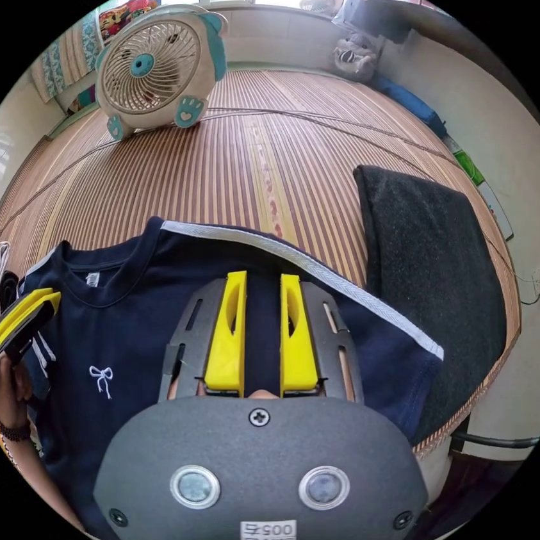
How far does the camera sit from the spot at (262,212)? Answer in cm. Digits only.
22.6
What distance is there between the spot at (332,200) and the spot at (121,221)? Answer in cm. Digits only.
31.4
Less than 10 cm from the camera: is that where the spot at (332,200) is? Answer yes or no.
no
